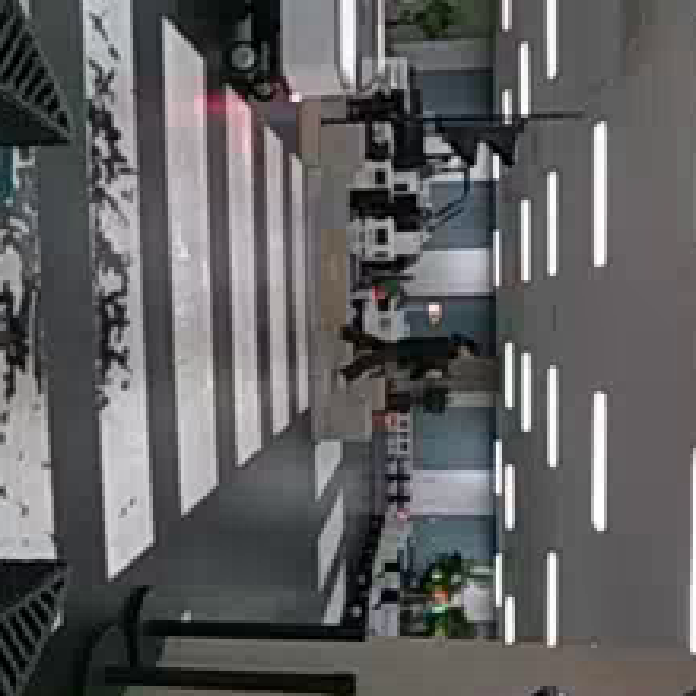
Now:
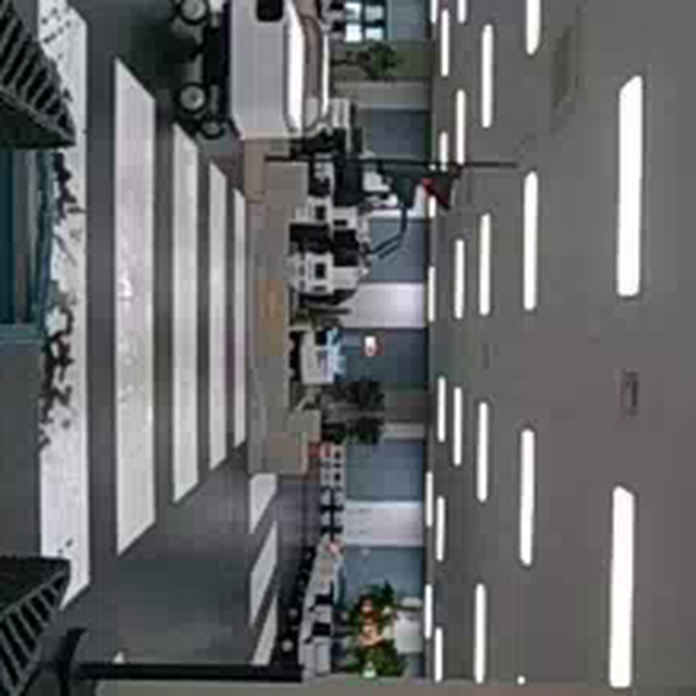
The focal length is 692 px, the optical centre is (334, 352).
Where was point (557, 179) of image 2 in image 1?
[628, 127]
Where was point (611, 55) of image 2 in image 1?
out of view
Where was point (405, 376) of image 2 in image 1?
[471, 344]
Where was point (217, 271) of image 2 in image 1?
[275, 234]
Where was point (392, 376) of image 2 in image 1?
[458, 344]
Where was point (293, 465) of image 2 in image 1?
[358, 430]
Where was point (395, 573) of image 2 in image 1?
[464, 542]
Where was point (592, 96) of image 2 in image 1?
[666, 31]
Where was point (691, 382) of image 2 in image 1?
out of view
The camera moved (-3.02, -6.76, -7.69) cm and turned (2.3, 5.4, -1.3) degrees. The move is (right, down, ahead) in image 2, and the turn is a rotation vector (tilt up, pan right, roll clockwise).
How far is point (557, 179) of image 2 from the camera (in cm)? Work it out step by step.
In image 1: (628, 127)
Lens distortion: small
Corrected for the turn = (628, 127) rotated by (-2.3, -5.4, 1.3) degrees = (555, 170)
Shift in y = 170 - 179 = -9 px, too small to triangulate
Depth ≈ 558.6 cm
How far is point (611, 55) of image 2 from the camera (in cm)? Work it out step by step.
In image 1: out of view, so can't triangulate
Depth ≈ 439.7 cm
